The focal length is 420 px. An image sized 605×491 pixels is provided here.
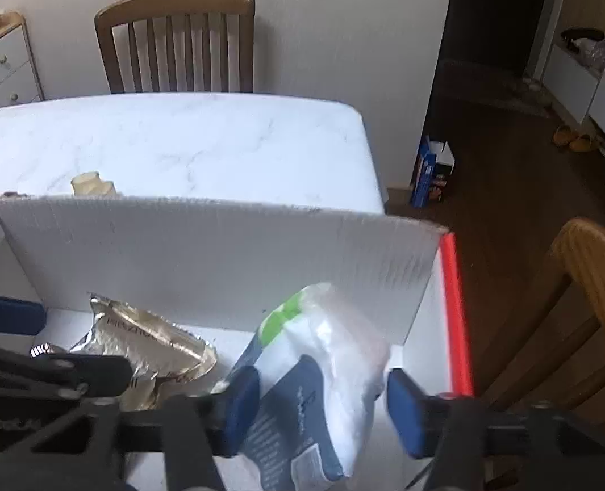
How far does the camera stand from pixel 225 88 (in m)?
1.149

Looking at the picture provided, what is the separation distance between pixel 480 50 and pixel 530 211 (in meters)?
1.489

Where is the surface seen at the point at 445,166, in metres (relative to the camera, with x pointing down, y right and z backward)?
(-0.282, 0.495, -1.406)

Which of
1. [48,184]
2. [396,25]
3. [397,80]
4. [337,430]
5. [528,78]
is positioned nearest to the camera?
[337,430]

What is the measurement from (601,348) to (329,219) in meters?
1.290

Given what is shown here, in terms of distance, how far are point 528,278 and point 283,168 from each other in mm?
1209

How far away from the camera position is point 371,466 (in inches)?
8.54

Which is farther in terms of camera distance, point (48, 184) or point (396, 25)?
point (396, 25)

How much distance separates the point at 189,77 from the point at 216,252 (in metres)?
1.076

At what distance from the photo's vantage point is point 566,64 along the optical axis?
6.902ft

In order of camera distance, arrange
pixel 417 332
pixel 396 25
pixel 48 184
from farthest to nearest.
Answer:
pixel 396 25 → pixel 48 184 → pixel 417 332

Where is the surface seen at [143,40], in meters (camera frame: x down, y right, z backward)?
(-0.593, -0.460, -1.056)

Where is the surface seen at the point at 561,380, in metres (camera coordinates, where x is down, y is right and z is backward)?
(0.373, 0.733, -0.993)

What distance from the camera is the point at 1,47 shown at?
930 millimetres

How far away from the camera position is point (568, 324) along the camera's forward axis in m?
1.127

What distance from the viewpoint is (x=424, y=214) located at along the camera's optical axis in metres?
1.508

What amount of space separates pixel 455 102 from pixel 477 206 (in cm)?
92.3

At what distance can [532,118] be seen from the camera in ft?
7.097

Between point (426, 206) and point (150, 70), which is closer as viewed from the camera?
point (150, 70)

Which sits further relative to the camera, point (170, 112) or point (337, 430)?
point (170, 112)

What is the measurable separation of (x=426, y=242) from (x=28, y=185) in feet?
1.403

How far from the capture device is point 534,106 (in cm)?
224.5

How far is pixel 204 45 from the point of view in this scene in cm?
107.3
